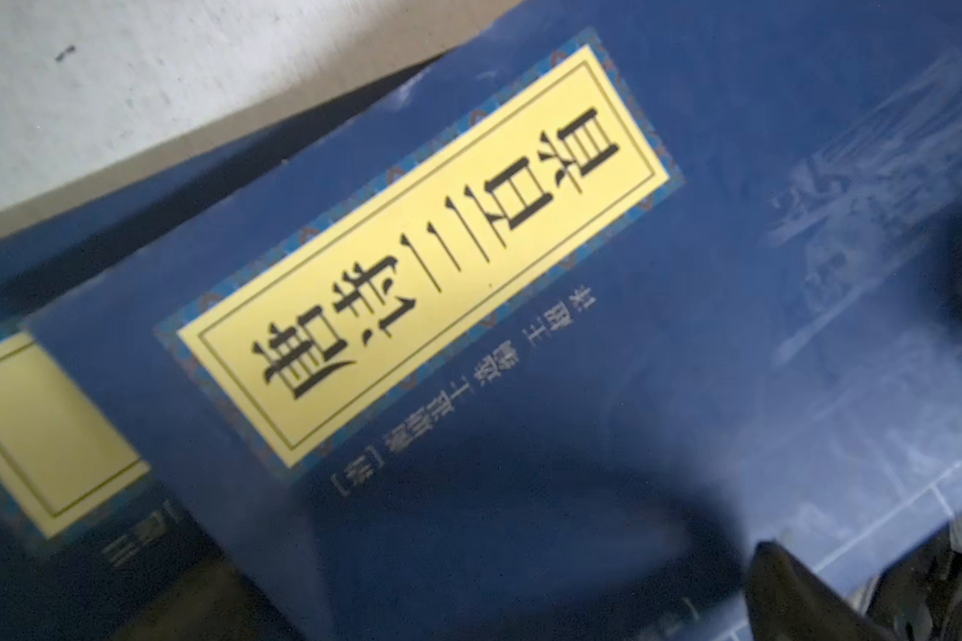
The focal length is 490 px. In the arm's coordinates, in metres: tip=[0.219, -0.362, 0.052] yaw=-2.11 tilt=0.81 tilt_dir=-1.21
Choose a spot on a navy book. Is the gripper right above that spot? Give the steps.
Navy book: at (755, 77)
Spot straight below the gripper: (474, 549)
Error right in the image ~ 0.045 m
Error up in the image ~ 0.094 m
Image right, in the arm's axes = (cos(yaw), sin(yaw)) = (cos(-2.11), sin(-2.11)) = (-0.513, -0.858)
Image up, in the arm's axes = (-sin(yaw), cos(yaw)) = (0.858, -0.513)
Move = error right * image right + error up * image up = 0.045 * (-0.513, -0.858) + 0.094 * (0.858, -0.513) = (0.058, -0.087) m
Goal = tip + move = (0.219, -0.362) + (0.058, -0.087) = (0.277, -0.449) m
Length of the move = sqrt(0.058**2 + (-0.087)**2) = 0.105 m
Lined up (within 0.02 m)? 0.105 >= 0.02, so no
